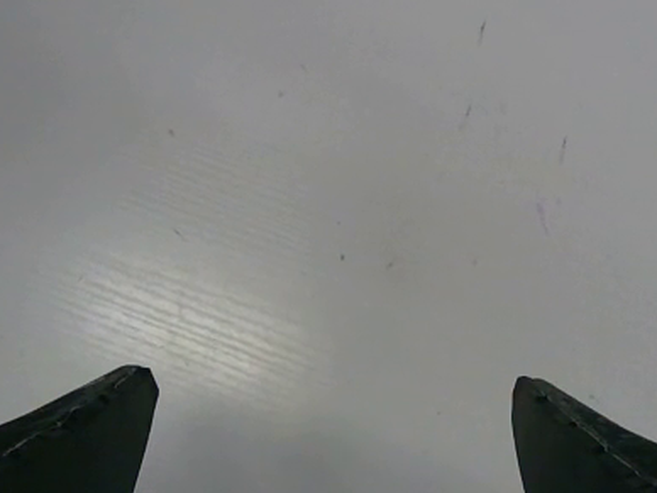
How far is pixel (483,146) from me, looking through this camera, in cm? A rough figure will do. Roughly 40 cm from the viewpoint.
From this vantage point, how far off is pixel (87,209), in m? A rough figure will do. Roughly 0.36 m.
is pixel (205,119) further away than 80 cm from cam No.
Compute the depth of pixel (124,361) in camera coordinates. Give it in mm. Close to 345 mm.
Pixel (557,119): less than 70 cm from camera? Yes.
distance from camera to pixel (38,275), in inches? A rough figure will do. Close to 14 in.
